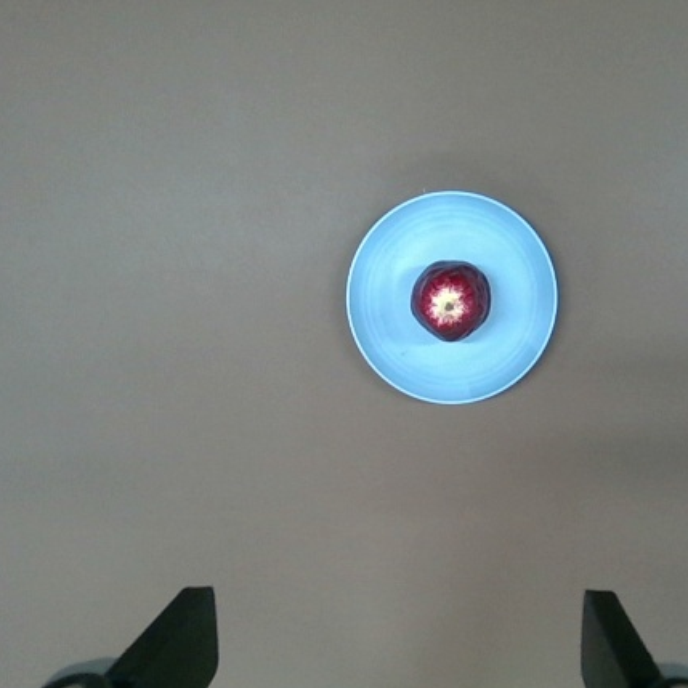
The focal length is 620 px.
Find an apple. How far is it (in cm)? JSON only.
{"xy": [453, 289], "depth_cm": 52.7}
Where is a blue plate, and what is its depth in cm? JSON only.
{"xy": [470, 228], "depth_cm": 58.9}
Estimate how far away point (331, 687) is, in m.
0.70
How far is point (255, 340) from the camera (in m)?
0.63
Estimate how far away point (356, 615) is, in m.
0.68
